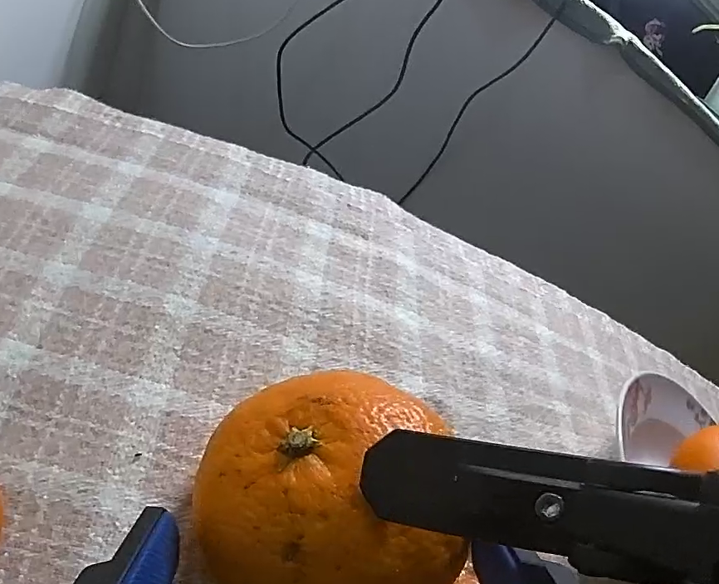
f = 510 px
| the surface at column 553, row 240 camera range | 65 centimeters |
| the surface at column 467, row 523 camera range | 8 centimeters |
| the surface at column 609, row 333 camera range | 35 centimeters |
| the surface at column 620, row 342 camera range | 35 centimeters |
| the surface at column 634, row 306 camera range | 73 centimeters |
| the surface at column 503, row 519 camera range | 8 centimeters |
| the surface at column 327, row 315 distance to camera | 21 centimeters |
